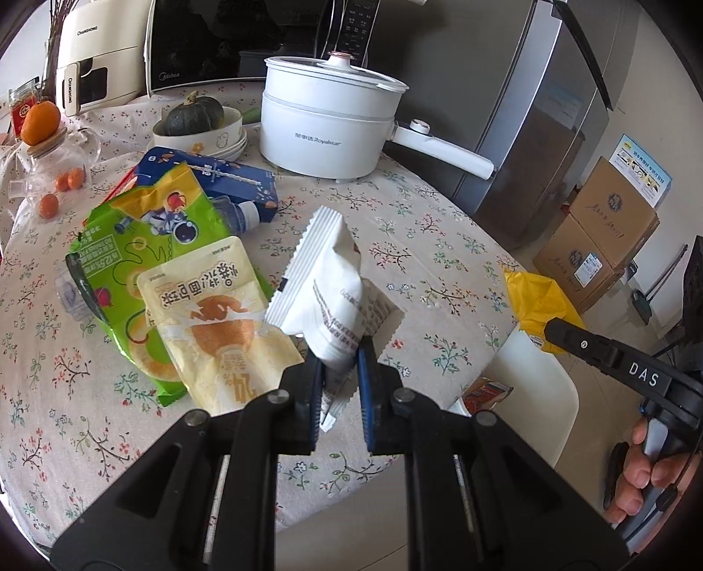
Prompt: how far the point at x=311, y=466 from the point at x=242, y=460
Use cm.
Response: 14.6 centimetres

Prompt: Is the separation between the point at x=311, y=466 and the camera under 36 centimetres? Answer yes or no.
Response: Yes

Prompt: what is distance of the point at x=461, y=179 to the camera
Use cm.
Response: 54.8 centimetres

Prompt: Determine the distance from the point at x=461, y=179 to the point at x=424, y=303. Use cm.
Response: 40.6 centimetres

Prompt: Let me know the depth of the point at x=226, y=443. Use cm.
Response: 6.4 centimetres

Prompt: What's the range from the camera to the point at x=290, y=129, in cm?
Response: 34.0 centimetres

